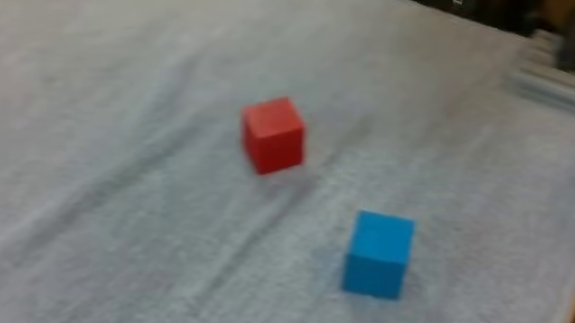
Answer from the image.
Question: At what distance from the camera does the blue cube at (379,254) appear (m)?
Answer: The blue cube at (379,254) sits about 0.459 meters away.

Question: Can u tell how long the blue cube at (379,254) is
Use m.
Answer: Around 0.057 meters, longest side.

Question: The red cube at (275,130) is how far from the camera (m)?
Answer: Around 0.544 meters.

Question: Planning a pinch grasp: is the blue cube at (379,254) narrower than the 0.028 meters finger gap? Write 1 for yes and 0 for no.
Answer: 0

